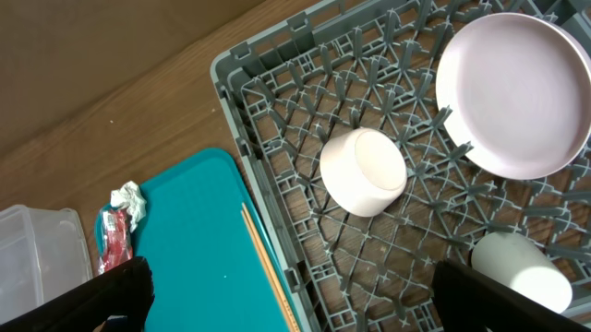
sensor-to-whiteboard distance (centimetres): no whiteboard in view
